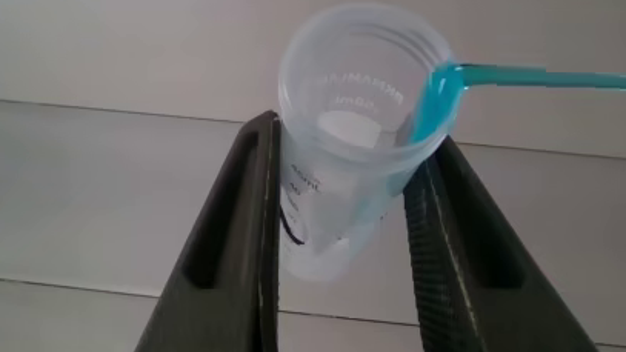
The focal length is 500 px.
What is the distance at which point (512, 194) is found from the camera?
41.35 inches

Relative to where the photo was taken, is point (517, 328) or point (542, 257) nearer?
point (517, 328)

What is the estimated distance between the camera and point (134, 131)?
3.547 ft

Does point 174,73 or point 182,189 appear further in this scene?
point 182,189

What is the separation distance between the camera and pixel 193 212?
1087mm

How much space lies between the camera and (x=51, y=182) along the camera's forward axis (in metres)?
1.096

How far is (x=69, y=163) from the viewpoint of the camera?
1.091 metres

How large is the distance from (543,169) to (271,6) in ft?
2.131

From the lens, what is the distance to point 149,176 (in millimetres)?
1086

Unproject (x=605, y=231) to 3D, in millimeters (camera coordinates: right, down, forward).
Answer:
(601, 113, 1052)

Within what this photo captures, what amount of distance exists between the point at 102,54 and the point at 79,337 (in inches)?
24.53

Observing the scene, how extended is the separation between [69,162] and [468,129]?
0.866 m

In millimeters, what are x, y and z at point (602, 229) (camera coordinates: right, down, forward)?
(595, 110, 1052)

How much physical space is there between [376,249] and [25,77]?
82.7 cm

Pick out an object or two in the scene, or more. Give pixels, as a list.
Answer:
- tube (349, 128)

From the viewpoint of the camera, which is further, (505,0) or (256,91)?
(256,91)

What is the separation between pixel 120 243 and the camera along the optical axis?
1.098 m

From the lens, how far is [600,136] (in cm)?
99.4
